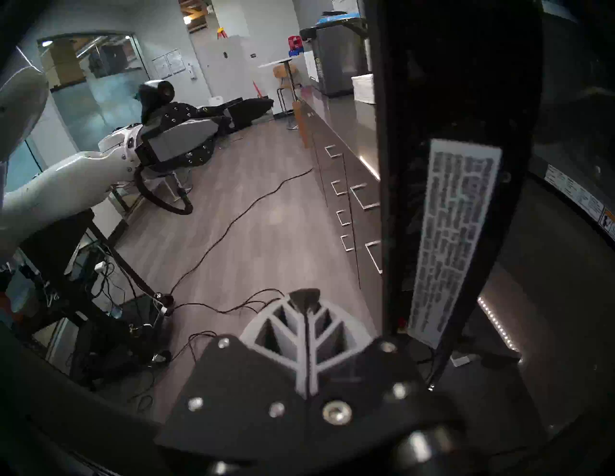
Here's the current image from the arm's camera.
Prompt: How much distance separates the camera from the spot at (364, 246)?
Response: Close to 72.8 cm.

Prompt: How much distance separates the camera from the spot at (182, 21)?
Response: Close to 325.0 cm.

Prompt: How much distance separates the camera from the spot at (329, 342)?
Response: Close to 8.4 cm.

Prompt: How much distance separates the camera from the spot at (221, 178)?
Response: Close to 296.0 cm.

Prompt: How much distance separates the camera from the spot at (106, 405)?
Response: Close to 17.5 cm.

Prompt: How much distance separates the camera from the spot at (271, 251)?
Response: Close to 164.5 cm.

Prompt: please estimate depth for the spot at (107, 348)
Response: The spot at (107, 348) sits about 108.6 cm away.

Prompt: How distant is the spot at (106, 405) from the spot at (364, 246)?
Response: I get 68.7 cm.

